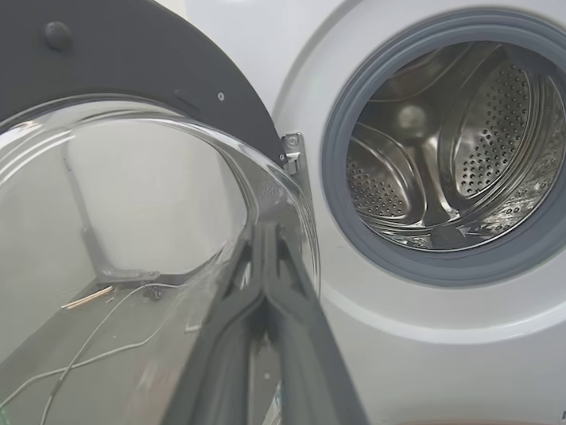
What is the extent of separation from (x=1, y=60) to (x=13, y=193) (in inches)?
2.92

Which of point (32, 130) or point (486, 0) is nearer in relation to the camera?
point (32, 130)

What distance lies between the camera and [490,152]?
2.634ft

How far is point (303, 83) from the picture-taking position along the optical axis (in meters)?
0.463

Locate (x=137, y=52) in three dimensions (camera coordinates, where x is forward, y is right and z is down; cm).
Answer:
(27.6, -10.4, -11.5)

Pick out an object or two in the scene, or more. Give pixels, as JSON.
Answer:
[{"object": "door", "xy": [17, 251]}]

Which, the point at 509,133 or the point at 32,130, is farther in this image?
the point at 509,133

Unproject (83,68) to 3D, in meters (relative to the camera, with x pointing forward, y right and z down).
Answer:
(0.245, -0.128, -0.092)

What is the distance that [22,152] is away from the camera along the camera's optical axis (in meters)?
0.223

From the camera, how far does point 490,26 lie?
407 mm

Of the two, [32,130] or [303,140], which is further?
[303,140]

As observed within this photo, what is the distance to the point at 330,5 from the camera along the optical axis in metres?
0.414

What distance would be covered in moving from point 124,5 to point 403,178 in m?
0.699

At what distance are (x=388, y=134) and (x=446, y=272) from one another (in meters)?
0.387

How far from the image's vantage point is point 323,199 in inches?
20.15

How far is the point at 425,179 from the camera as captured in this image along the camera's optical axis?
0.850 m

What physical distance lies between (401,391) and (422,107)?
21.16 inches

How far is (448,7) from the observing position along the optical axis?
0.408m
